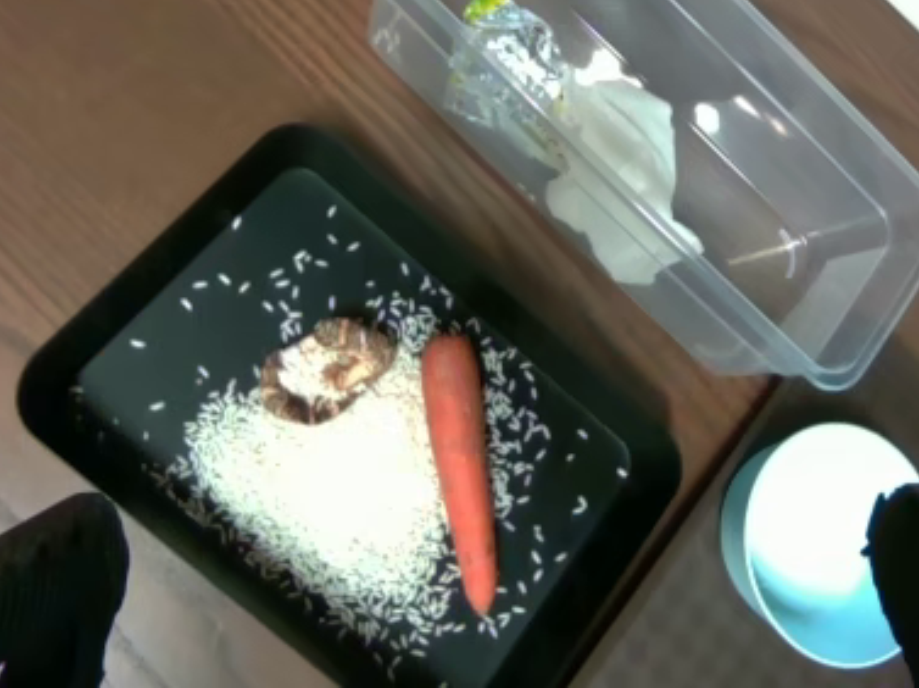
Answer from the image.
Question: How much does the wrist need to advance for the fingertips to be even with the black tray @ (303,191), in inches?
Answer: 12.5 in

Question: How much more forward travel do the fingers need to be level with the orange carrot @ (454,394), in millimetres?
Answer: 247 mm

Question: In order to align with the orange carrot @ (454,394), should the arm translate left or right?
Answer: Left

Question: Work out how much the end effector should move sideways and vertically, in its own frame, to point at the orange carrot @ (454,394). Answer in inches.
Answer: Left: 0.9 in, then down: 6.4 in

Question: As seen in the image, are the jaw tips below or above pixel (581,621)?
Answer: Above

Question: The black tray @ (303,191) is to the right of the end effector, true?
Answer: No

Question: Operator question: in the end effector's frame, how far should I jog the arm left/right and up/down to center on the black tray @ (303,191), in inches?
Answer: Left: 4.1 in, then down: 3.3 in

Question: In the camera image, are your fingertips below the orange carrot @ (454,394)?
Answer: Yes

